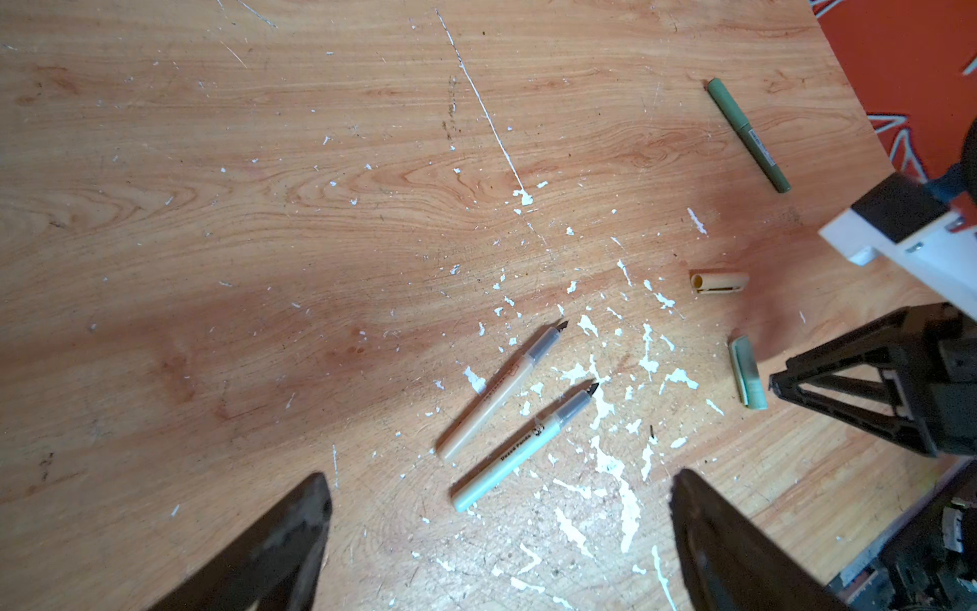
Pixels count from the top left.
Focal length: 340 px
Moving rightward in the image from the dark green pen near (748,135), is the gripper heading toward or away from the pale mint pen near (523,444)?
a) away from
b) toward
a)
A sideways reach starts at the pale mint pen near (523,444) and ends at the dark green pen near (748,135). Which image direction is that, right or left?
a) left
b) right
b)
